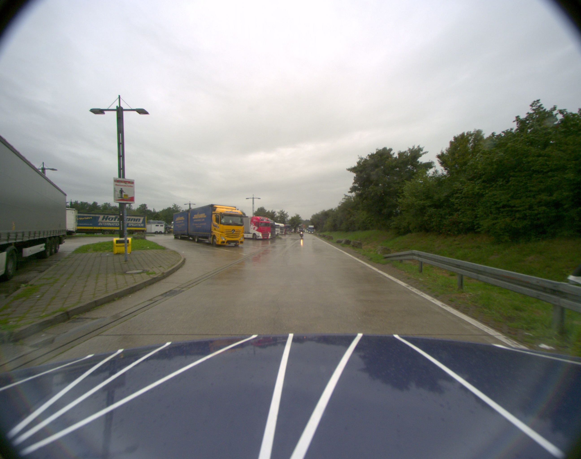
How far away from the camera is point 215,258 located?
1246 cm

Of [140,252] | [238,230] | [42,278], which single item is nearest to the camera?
[42,278]

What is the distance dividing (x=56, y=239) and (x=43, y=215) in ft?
14.3

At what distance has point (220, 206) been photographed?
2028 centimetres

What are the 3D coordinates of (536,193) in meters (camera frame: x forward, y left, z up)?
(6.45, -7.75, 1.21)

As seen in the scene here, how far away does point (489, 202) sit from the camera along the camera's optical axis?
8.22 m

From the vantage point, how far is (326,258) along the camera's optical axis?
11.6 meters

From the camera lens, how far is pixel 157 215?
3041 inches

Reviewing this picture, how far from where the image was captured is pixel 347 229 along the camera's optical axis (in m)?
34.4

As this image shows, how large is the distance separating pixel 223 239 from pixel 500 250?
1759 centimetres

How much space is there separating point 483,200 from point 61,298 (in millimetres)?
14447

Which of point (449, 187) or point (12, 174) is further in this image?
point (449, 187)

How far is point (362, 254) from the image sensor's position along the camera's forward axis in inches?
537

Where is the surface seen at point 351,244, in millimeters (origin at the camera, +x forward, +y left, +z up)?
(21187, -6204, -1339)

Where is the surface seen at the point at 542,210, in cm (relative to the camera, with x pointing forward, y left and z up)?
(652, -801, 68)

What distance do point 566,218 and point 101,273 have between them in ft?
49.0

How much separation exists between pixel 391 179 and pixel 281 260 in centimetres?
1311

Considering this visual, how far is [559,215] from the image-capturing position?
241 inches

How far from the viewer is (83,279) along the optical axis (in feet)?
20.8

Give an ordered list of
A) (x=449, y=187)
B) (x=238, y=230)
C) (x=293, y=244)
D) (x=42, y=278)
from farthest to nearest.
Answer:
(x=293, y=244) > (x=238, y=230) > (x=449, y=187) > (x=42, y=278)

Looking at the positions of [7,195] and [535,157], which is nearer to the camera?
[7,195]

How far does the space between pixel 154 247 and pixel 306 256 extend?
11.9 m

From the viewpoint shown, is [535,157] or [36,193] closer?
[535,157]
